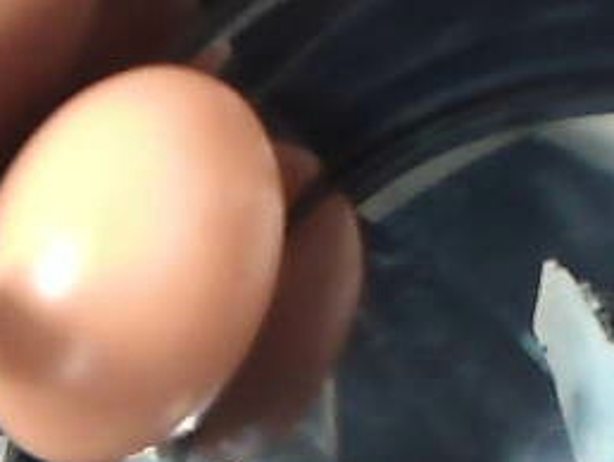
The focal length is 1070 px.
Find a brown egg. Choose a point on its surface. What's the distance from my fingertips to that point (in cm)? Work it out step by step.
Where the fingertips would meet: pixel (232, 366), depth ≈ 12.3 cm
Brown egg: pixel (122, 277), depth ≈ 12.9 cm
Ahead = object depth - fingertip depth = 12.9 - 12.3 = 0.6 cm
Right of the fingertips ≈ -1.3 cm
Down from the fingertips ≈ -0.9 cm
Total distance = sqrt(ahead^2 + right^2 + down^2) = sqrt(0.6^2 + (-1.3)^2 + (-0.9)^2) = 1.7 cm
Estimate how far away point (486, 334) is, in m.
0.189
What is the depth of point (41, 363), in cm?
12.8
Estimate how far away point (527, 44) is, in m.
0.181
